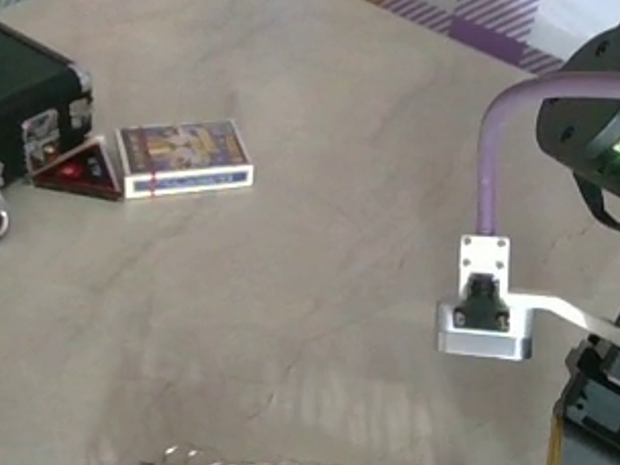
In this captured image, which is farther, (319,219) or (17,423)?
(319,219)

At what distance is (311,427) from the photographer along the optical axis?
42.2 cm

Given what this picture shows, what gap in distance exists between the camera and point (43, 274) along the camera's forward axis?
477 mm

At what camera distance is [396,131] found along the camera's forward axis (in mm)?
643

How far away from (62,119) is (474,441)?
32.7cm

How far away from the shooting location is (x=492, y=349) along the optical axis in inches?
13.39

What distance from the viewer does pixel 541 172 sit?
0.626 metres

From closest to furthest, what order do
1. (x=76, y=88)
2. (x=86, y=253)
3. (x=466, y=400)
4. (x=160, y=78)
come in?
(x=466, y=400) → (x=86, y=253) → (x=76, y=88) → (x=160, y=78)

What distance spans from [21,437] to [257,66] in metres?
0.400

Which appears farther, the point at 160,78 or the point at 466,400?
the point at 160,78

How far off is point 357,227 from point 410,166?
0.091 m

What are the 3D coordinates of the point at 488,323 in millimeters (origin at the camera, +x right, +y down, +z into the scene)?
(74, 37, 338)

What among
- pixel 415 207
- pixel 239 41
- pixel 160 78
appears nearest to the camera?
pixel 415 207

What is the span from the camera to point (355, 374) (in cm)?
45.2

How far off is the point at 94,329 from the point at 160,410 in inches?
2.62

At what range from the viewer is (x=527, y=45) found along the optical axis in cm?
82.8

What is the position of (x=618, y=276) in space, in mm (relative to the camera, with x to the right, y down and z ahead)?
(206, 29, 545)

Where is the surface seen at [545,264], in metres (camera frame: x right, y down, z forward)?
(0.158, 0.020, 0.545)

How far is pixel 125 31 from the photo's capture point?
0.715 meters

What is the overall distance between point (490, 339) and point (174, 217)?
25.9 cm

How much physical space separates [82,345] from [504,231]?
11.66 inches

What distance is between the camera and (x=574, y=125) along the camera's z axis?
29.5 centimetres

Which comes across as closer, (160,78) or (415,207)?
(415,207)
